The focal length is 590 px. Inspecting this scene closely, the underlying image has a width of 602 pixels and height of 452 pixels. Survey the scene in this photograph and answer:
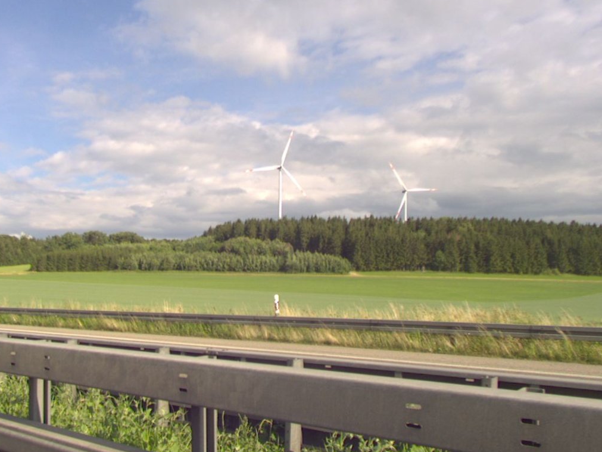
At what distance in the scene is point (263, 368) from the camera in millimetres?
11979

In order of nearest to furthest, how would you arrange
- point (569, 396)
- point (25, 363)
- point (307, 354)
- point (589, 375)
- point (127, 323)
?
1. point (569, 396)
2. point (589, 375)
3. point (25, 363)
4. point (307, 354)
5. point (127, 323)

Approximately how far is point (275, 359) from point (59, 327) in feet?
46.1

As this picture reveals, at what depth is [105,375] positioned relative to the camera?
35.3 feet

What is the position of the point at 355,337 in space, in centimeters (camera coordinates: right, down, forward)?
(146, 303, 1689)

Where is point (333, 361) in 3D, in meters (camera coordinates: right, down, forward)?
(0.70, 2.91, 13.24)

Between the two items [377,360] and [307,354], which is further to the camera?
[307,354]

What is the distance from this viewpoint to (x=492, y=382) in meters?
10.5

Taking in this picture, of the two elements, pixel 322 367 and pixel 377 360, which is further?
pixel 377 360

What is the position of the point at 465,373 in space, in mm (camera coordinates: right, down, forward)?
(3001, 2670, 11492)

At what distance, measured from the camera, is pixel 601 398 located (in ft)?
30.7

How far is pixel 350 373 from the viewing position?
11519mm

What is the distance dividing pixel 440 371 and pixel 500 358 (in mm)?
3375

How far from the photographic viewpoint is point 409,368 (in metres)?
12.2

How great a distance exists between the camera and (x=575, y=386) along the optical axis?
34.0 ft

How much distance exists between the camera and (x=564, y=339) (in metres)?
14.4

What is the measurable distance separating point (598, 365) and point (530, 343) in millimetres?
1554

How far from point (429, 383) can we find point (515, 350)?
5.02 m

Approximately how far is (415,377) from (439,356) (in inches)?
155

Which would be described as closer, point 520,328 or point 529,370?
point 529,370

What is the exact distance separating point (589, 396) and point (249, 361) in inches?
256

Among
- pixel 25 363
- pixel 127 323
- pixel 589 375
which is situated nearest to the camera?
pixel 589 375

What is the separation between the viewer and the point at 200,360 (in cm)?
1325
